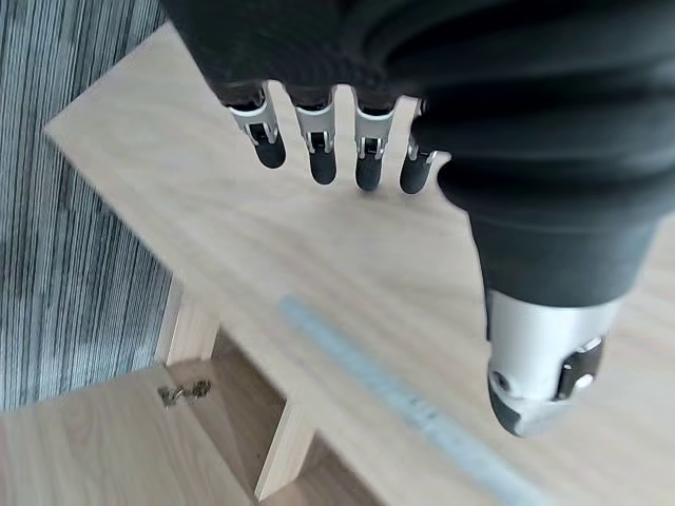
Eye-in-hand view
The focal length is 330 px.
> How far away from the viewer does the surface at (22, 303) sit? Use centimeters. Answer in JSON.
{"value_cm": 56.5}
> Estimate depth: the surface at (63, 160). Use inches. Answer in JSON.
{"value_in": 20.7}
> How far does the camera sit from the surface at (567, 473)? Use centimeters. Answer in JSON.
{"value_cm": 12.4}
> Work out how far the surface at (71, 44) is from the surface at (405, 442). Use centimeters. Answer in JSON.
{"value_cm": 67.6}
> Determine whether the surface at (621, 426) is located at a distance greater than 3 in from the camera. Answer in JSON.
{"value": true}
